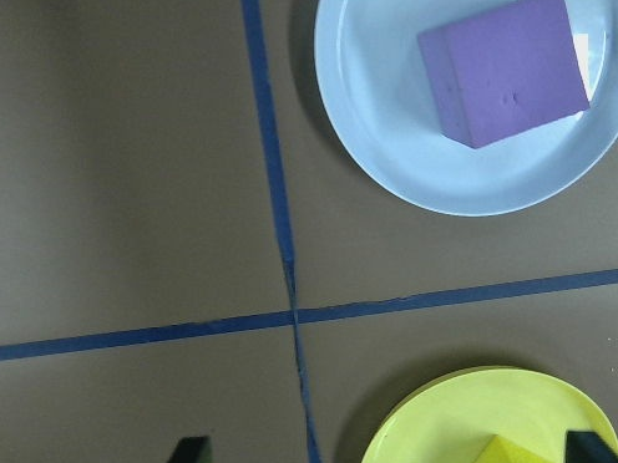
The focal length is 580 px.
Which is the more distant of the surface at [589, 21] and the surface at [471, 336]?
The surface at [471, 336] is deeper.
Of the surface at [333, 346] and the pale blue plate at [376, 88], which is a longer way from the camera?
That would be the surface at [333, 346].
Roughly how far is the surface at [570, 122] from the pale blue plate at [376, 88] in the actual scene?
Around 120 mm, point to point.
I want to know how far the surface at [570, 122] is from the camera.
Roughly 342 mm from the viewpoint.
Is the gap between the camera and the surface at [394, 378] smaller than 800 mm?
Yes
